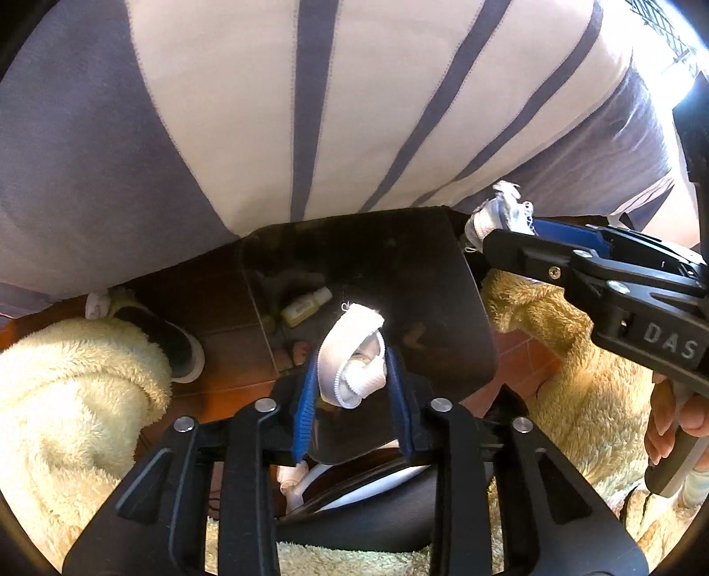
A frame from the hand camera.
dark bin position in the image	(443, 275)
the red-brown tile floor at pixel (231, 355) depth	37 cm
pixel of the white rolled cloth scrap	(355, 355)
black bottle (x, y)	Not in this picture
